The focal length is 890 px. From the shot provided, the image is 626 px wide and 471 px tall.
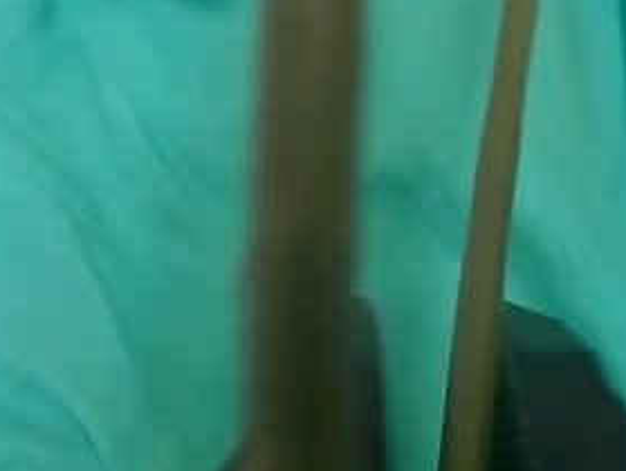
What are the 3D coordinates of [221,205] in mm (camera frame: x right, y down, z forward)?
(-19, -6, 182)

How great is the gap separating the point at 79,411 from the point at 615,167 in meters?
0.110

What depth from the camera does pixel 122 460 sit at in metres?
0.148

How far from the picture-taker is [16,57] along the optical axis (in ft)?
0.678

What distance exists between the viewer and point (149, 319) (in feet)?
0.544

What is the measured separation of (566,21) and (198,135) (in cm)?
8.2

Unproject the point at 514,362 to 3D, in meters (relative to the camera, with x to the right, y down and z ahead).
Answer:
(0.018, 0.011, 0.076)

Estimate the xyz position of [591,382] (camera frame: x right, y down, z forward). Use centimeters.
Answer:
(2.4, 1.3, 7.4)

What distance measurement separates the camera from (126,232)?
0.174 meters

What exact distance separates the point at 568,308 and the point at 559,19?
68 mm

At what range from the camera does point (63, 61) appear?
206 millimetres

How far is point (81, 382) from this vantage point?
15.6 centimetres

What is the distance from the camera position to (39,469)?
0.151 m

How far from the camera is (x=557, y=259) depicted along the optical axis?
0.509ft

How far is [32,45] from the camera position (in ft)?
0.686
